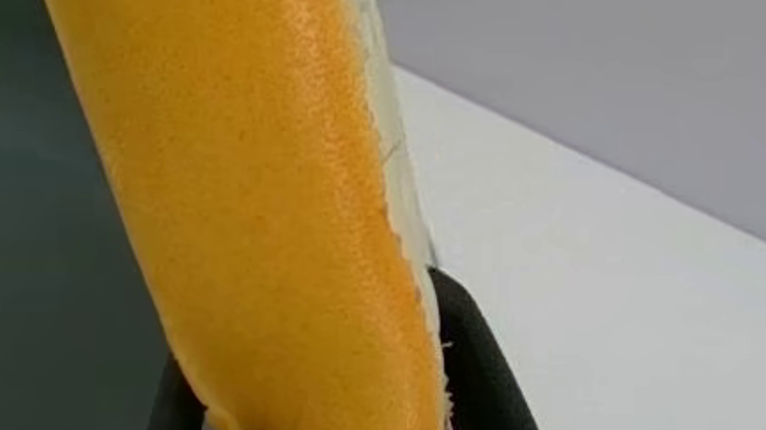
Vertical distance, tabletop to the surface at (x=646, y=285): 0 cm
